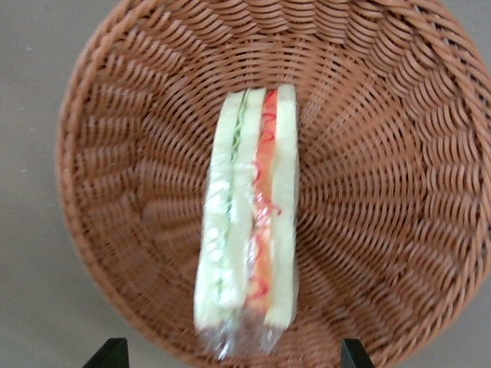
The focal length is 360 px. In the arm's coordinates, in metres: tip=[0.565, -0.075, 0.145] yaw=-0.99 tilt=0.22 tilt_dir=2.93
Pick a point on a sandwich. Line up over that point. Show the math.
Sandwich: pixel (245, 211)
Where the gripper would land: (245, 322)
Error right in the image: about -0.004 m
Error up in the image: about 0.049 m
Image right, in the arm's axes = (cos(yaw), sin(yaw)) = (cos(-0.99), sin(-0.99)) = (0.549, -0.836)
Image up, in the arm's axes = (-sin(yaw), cos(yaw)) = (0.836, 0.549)
Move = error right * image right + error up * image up = -0.004 * (0.549, -0.836) + 0.049 * (0.836, 0.549) = (0.039, 0.030) m
New position = tip + move = (0.565, -0.075) + (0.039, 0.030) = (0.604, -0.045) m
Distance to move = sqrt(0.039^2 + 0.030^2) = 0.049 m
Lined up before the move (within 0.02 m)? 0.049 >= 0.02, so no
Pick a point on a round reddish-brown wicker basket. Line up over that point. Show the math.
Round reddish-brown wicker basket: pixel (411, 177)
Where the gripper would land: (245, 322)
Error right in the image: about 0.098 m
Error up in the image: about 0.054 m
Image right, in the arm's axes = (cos(yaw), sin(yaw)) = (cos(-0.99), sin(-0.99)) = (0.549, -0.836)
Image up, in the arm's axes = (-sin(yaw), cos(yaw)) = (0.836, 0.549)
Move = error right * image right + error up * image up = 0.098 * (0.549, -0.836) + 0.054 * (0.836, 0.549) = (0.099, -0.052) m
New position = tip + move = (0.565, -0.075) + (0.099, -0.052) = (0.664, -0.127) m
Distance to move = sqrt(0.099^2 + (-0.052)^2) = 0.112 m
Lined up before the move (within 0.02 m)? 0.112 >= 0.02, so no
